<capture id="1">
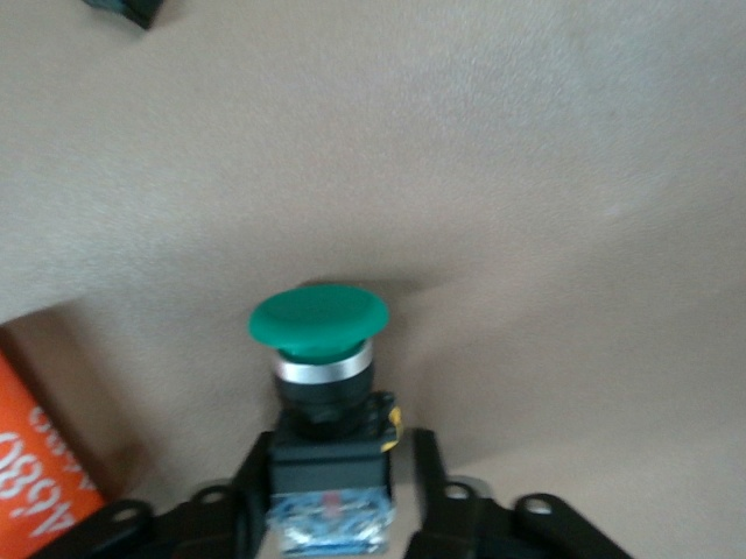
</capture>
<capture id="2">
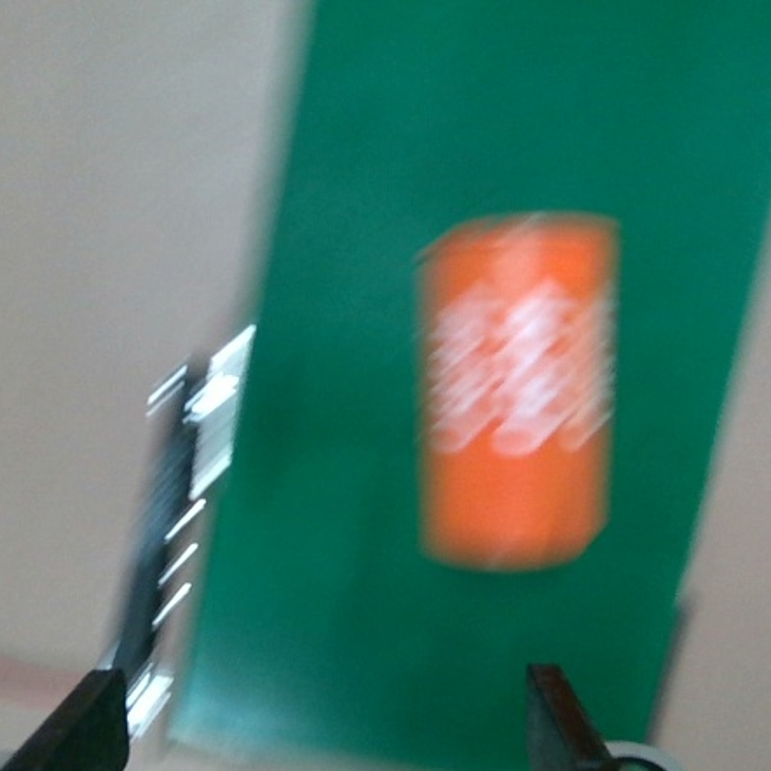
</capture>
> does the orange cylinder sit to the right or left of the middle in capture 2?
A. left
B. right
B. right
